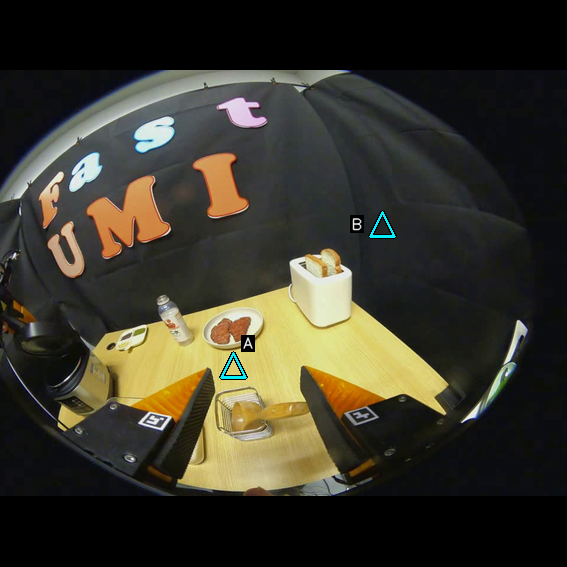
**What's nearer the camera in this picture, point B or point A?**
Point A is in front.

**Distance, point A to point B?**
Close to 30.9 in.

